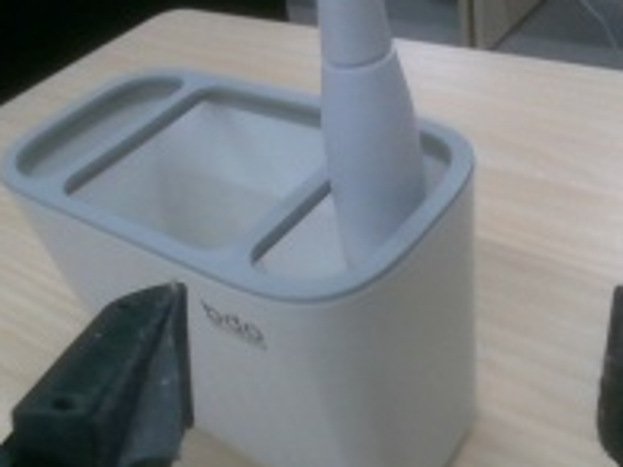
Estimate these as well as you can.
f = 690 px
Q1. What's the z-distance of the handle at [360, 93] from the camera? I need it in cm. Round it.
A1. That's 15 cm.

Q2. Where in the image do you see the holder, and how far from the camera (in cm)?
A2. [328, 347], 16 cm

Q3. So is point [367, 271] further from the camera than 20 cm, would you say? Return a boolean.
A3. false

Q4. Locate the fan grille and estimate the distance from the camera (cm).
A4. The camera can't see the fan grille from here.

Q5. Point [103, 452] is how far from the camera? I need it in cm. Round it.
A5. 7 cm, roughly.

